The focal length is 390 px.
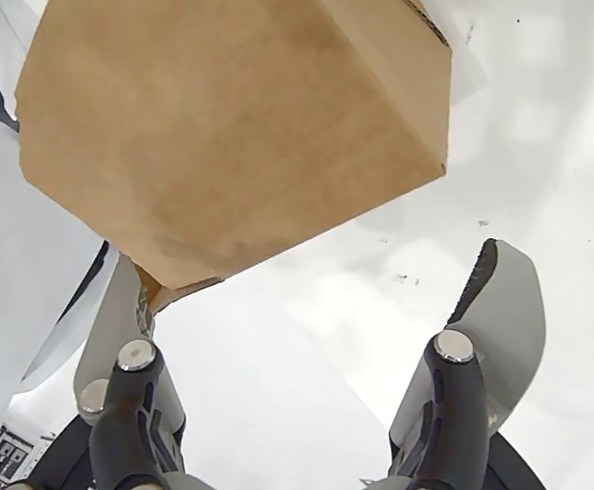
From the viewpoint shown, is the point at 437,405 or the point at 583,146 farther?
the point at 583,146

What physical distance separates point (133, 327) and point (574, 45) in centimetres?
15.8

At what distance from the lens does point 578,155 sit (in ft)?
0.456

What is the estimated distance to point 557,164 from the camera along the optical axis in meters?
0.144

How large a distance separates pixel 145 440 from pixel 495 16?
0.151 m

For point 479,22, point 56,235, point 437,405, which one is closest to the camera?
point 437,405

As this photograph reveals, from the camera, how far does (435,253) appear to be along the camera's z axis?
194 mm

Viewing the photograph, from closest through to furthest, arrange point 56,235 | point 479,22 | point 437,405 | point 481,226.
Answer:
point 437,405 → point 479,22 → point 481,226 → point 56,235

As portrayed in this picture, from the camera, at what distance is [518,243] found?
173 millimetres

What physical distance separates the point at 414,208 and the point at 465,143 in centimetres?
3.9

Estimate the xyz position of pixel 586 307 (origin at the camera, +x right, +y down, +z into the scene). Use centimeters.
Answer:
(14.2, 3.1, 18.3)

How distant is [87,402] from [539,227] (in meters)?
0.175

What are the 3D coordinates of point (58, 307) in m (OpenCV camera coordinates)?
(-0.183, 0.048, 0.298)

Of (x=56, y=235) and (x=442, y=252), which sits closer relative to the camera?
(x=442, y=252)

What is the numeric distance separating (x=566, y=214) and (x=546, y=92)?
5.5 cm

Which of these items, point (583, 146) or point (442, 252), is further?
point (442, 252)

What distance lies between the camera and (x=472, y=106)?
0.141 meters

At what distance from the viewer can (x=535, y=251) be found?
0.568 ft

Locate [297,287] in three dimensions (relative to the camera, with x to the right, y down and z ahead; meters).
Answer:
(-0.002, 0.028, 0.252)

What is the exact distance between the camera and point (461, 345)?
0.076 m

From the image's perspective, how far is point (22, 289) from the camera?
0.895 feet

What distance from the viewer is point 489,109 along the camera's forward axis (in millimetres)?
140

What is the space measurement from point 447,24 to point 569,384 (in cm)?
22.0
